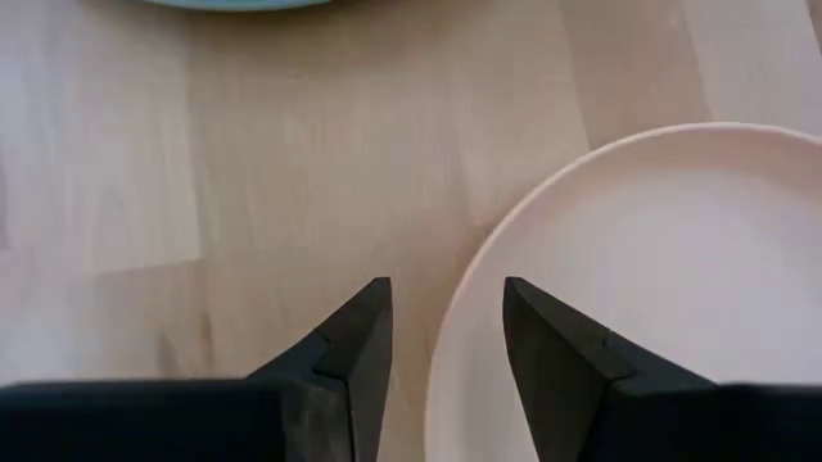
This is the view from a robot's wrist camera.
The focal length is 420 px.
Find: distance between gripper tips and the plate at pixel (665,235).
8.5 cm
